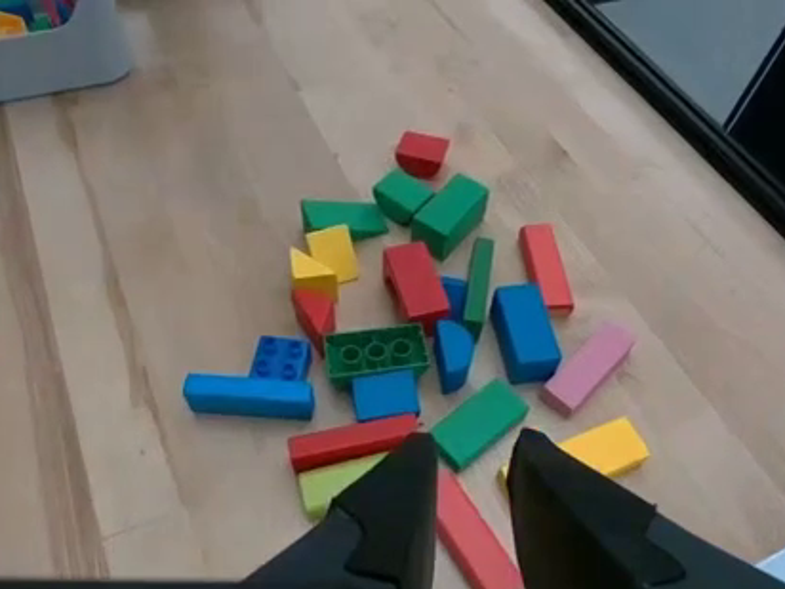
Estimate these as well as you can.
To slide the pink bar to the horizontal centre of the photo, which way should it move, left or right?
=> left
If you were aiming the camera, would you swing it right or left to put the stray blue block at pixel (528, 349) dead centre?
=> right
